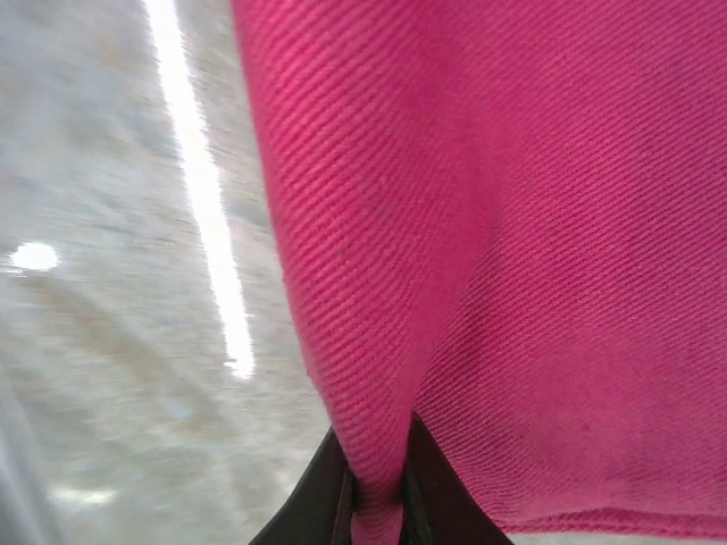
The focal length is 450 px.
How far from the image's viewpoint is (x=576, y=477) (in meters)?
0.127

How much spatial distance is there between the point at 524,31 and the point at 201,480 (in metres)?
0.159

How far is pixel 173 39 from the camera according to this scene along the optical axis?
104mm

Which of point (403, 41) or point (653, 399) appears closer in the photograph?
point (403, 41)

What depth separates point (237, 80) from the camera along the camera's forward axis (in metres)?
0.106

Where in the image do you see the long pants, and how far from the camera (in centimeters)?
(511, 227), 11.0 centimeters

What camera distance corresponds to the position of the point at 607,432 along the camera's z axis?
0.406ft

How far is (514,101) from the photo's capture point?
104mm

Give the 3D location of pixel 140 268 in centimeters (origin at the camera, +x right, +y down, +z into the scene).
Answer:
(-6.3, -0.2, 12.3)

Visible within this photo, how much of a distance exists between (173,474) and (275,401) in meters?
0.048

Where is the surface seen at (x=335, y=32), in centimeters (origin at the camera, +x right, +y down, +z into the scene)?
(-0.5, -3.7, 6.8)

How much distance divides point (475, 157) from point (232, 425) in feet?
0.346

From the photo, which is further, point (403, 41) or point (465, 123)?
point (465, 123)

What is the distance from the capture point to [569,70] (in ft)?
0.334

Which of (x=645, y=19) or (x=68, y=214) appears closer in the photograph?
(x=645, y=19)

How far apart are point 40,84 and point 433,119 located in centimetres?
9.8

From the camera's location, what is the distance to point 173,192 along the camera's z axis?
115 millimetres

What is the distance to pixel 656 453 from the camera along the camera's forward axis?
0.125 m
